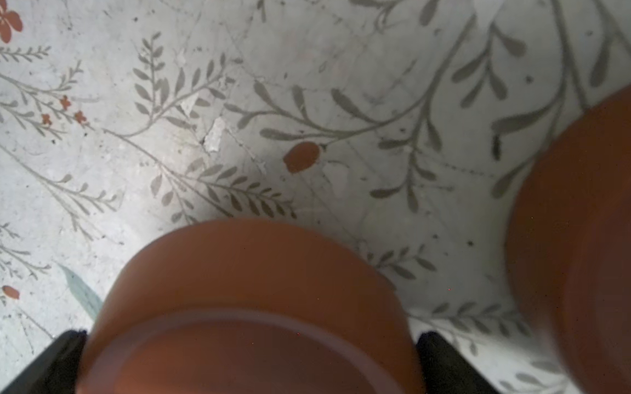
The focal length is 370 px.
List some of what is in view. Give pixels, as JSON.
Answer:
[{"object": "terracotta lid", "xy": [247, 390]}]

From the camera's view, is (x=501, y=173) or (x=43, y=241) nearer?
(x=501, y=173)

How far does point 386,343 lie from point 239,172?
0.184 ft

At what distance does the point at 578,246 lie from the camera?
0.087 m

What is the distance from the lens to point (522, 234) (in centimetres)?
10.1

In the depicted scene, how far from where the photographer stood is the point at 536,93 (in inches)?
3.72

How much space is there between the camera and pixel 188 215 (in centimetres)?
11.6

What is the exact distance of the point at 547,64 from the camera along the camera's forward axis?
0.301 feet

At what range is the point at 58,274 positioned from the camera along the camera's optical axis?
0.432 ft

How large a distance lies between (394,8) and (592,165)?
52 millimetres

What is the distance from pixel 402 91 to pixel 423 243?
0.041m

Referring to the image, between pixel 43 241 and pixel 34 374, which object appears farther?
pixel 43 241

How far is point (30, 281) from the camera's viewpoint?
134 mm

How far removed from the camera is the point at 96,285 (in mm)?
131

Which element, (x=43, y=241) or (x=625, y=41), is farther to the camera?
(x=43, y=241)

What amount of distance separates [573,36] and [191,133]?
9.7cm

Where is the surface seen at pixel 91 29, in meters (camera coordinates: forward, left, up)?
(0.096, 0.067, 0.046)

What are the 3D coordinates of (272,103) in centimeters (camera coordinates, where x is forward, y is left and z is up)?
(10.0, 1.3, 2.4)
